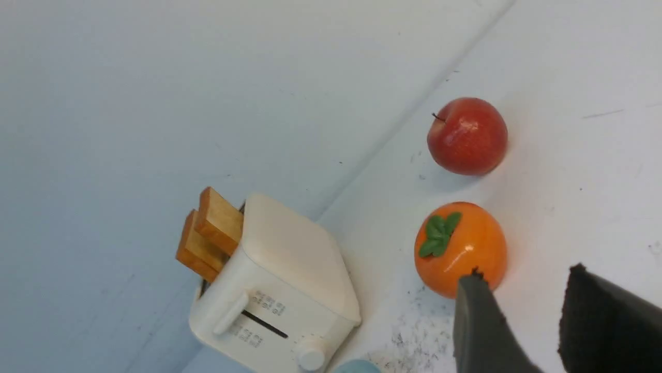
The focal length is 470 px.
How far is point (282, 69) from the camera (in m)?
0.737
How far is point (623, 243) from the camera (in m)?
0.320
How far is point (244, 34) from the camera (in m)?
0.698
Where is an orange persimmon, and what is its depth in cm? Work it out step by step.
Position in the image: (461, 240)
Opposite edges: (415, 258), (505, 239)
Size in the image = √((505 − 415)² + (258 − 239)²) = 92 px
Physical size ≈ 7.8 cm
Depth = focal length × physical size / size in the image = 470 × 7.8 / 92 = 39.8 cm
